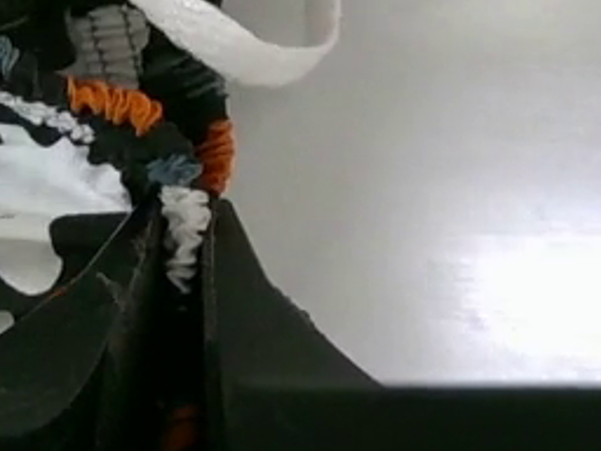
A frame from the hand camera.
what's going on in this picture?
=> a dark gripper is holding part of a bunched-up, gathered bit of fabric in black, white, orange and grey, next to a shiny pale surface.
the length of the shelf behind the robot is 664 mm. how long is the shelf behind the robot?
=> the shelf behind the robot is 664 mm long.
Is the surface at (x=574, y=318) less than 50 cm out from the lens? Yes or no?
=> yes
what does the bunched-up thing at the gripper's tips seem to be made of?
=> stretchy gathered fabric
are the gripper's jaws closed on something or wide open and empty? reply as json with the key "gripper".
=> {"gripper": "closed on something"}
